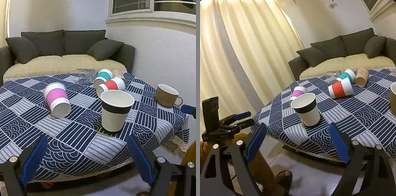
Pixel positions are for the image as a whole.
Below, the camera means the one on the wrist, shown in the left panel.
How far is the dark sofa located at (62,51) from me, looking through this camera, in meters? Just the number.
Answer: 1.274
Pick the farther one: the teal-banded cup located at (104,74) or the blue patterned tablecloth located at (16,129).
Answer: teal-banded cup
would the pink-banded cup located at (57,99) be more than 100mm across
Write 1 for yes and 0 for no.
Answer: 0
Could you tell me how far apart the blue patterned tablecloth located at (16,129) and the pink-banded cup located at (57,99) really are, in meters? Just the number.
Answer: 0.140
